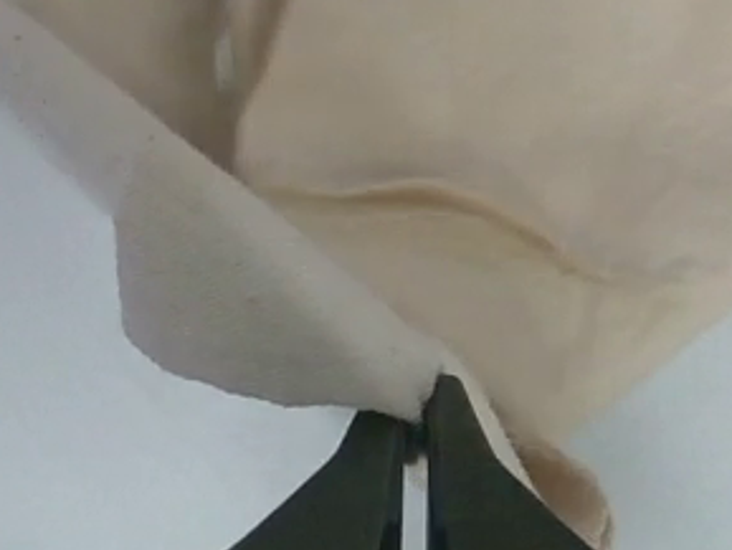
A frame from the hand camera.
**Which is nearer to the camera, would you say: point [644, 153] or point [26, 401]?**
Point [644, 153]

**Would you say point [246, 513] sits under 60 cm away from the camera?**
Yep

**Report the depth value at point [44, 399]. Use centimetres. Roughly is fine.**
About 36 cm

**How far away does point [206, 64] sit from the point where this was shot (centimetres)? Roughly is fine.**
About 32 cm

